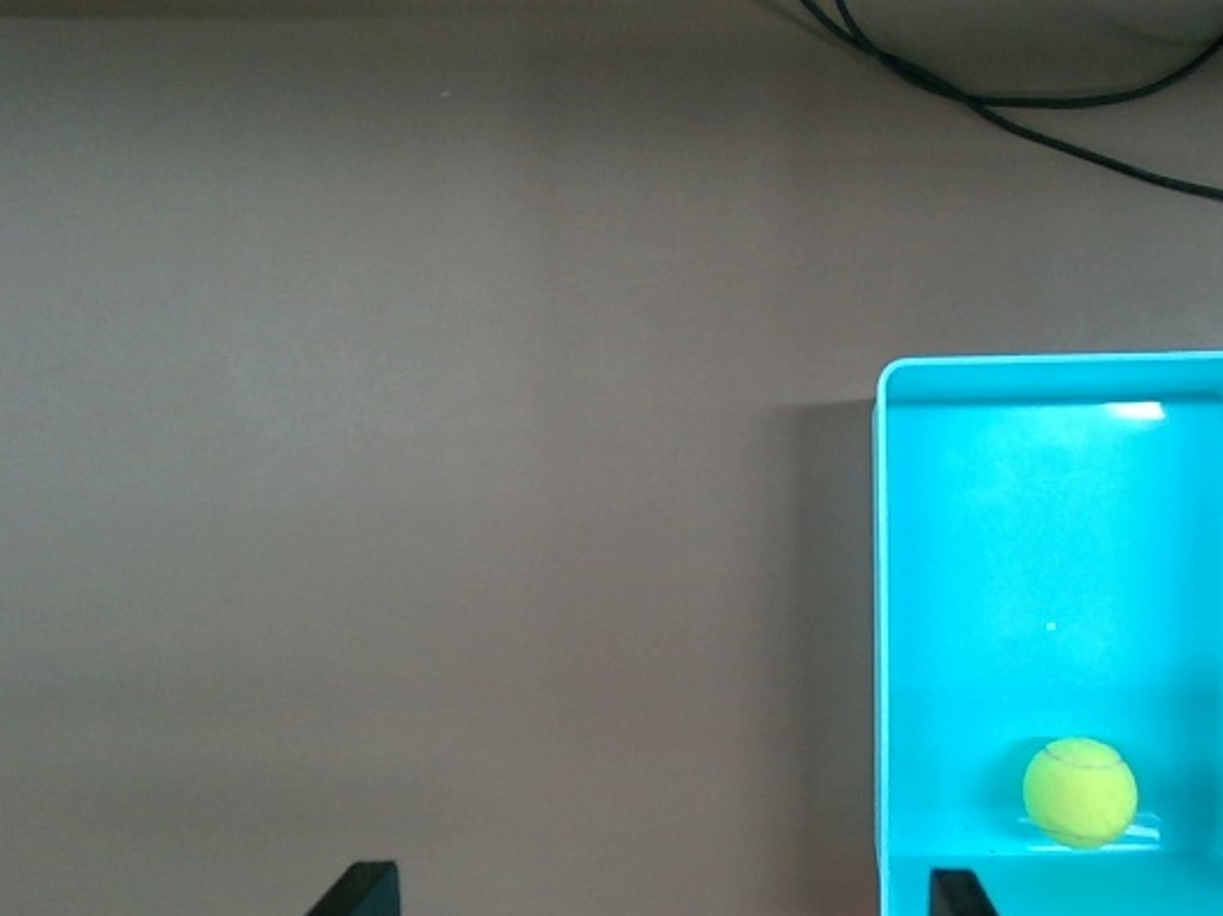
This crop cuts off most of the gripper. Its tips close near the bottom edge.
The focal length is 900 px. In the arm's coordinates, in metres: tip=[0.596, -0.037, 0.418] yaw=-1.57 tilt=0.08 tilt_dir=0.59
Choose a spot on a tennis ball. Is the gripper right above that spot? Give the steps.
Tennis ball: at (1080, 779)
Going straight down, the gripper lands at: (738, 622)
Error right in the picture ≈ 0.202 m
Error up in the picture ≈ -0.090 m
Picture right, in the arm's axes = (cos(yaw), sin(yaw)) = (cos(-1.57), sin(-1.57)) = (0.001, -1.000)
Picture up, in the arm's axes = (-sin(yaw), cos(yaw)) = (1.000, 0.001)
Move = error right * picture right + error up * picture up = 0.202 * (0.001, -1.000) + (-0.090) * (1.000, 0.001) = (-0.090, -0.202) m
Target = tip + move = (0.596, -0.037) + (-0.090, -0.202) = (0.506, -0.239) m
Distance to move = sqrt((-0.090)^2 + (-0.202)^2) = 0.221 m
Lined up (within 0.02 m)? 0.221 >= 0.02, so no
